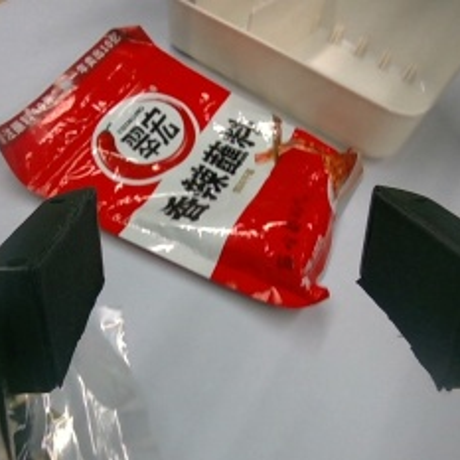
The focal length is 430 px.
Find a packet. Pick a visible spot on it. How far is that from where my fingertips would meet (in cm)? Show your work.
Where the fingertips would meet: at (226, 218), depth ≈ 10.8 cm
Packet: at (220, 182), depth ≈ 27.9 cm
Forward = object depth − fingertip depth = 27.9 − 10.8 = 17.1 cm
Right of the fingertips ≈ 0.4 cm
Down from the fingertips ≈ -3.1 cm
Straight-line distance = √(forward² + right² + down²) = √(17.1² + 0.4² + (-3.1)²) = 17.4 cm
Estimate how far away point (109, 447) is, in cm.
19.2
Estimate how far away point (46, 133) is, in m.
0.272
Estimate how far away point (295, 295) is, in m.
0.231
